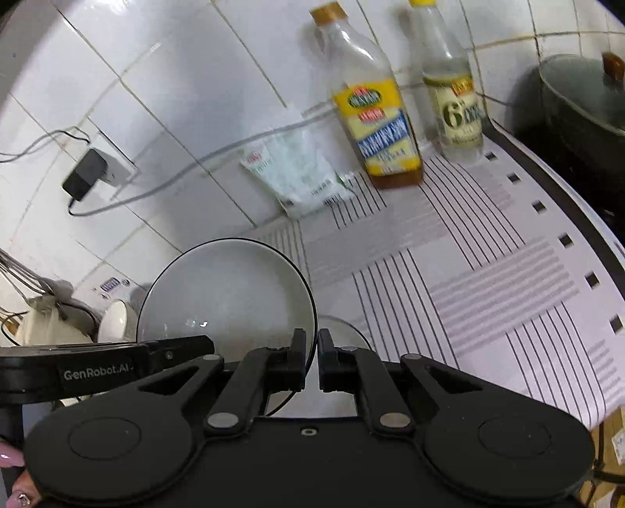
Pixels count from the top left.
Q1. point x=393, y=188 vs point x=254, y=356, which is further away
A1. point x=393, y=188

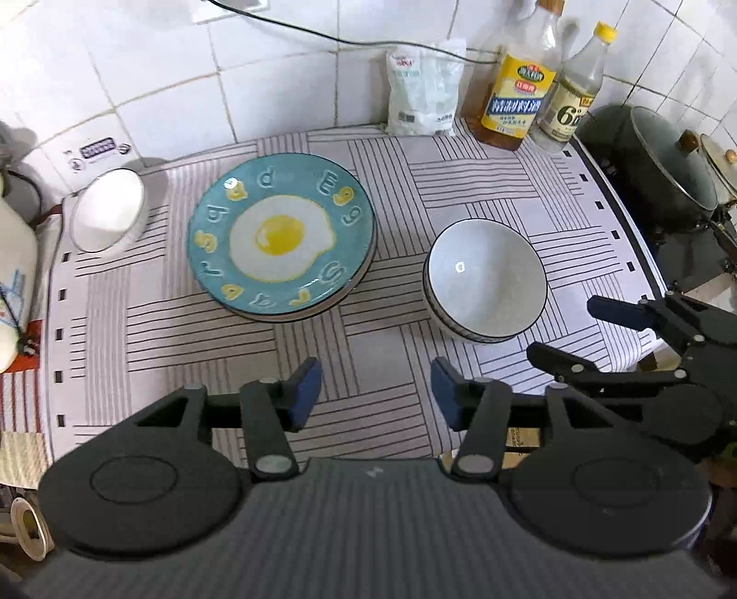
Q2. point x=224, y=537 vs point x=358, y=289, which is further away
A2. point x=358, y=289

